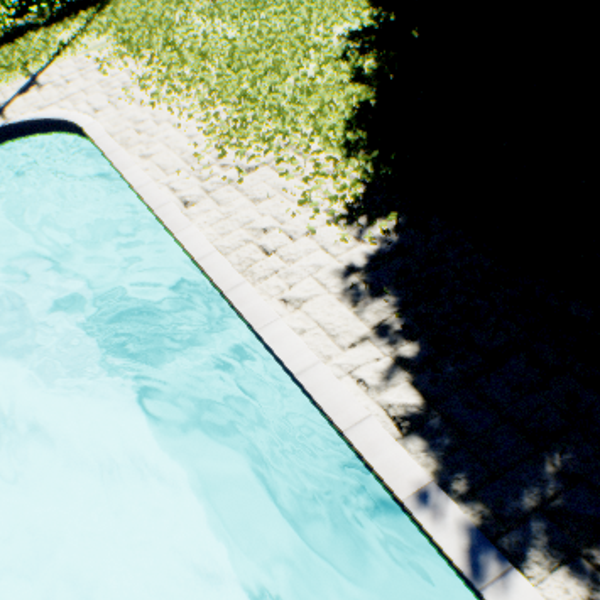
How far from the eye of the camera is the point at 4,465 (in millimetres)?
8555

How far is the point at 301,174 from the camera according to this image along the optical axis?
8.15 m

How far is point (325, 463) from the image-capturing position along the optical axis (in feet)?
21.4

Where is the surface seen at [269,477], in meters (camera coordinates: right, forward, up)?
(-0.43, 7.31, -2.52)

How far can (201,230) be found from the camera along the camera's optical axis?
300 inches

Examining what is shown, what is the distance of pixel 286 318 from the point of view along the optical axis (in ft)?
19.7

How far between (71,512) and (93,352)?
11.8 feet

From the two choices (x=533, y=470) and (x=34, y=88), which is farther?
(x=34, y=88)

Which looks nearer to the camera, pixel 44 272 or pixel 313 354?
pixel 313 354

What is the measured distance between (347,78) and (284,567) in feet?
26.6

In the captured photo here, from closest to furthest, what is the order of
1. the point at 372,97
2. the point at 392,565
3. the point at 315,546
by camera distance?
the point at 392,565
the point at 315,546
the point at 372,97

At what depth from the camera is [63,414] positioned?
30.1 ft

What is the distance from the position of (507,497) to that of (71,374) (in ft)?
27.6

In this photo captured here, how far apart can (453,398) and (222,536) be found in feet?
12.5

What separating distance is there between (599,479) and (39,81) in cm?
1487

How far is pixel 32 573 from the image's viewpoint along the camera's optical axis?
6872mm

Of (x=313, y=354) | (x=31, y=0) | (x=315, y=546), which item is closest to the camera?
(x=313, y=354)

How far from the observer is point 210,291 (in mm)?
7679

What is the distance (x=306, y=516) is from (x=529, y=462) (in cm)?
340

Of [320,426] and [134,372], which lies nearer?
[320,426]

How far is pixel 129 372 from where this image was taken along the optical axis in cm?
967

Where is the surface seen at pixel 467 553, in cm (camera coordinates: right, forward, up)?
(121, 376, -184)

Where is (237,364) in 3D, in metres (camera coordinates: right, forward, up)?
(-1.07, 9.04, -1.13)
